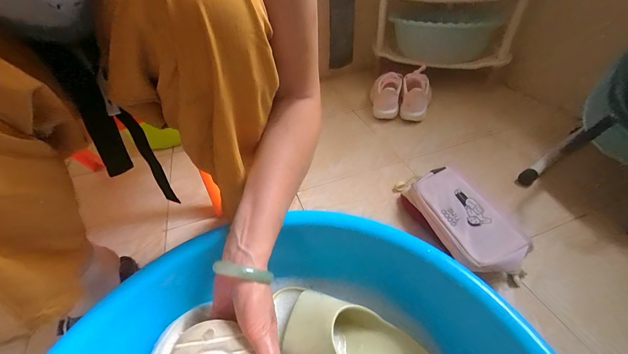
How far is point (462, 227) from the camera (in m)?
0.482
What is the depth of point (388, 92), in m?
0.824
